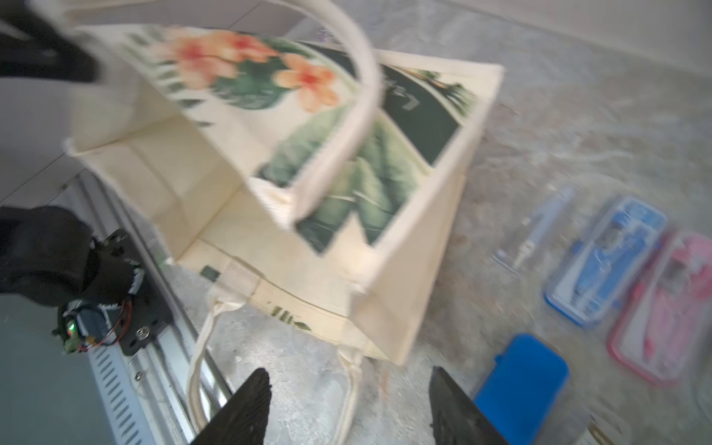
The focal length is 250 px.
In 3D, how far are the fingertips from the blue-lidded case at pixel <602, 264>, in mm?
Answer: 319 mm
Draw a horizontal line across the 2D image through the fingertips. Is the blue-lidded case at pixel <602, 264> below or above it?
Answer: Above
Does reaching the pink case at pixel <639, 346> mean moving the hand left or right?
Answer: Right
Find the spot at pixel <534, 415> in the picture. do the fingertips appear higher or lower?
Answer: Higher
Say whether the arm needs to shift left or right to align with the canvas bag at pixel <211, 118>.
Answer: Left
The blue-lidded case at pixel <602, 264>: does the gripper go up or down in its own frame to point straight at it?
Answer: Down
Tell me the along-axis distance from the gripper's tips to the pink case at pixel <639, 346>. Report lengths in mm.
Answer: 107 mm
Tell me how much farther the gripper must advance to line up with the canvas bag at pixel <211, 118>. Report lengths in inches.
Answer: 3.3 in
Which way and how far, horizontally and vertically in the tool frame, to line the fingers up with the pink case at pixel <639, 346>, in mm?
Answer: Right 278 mm / down 109 mm
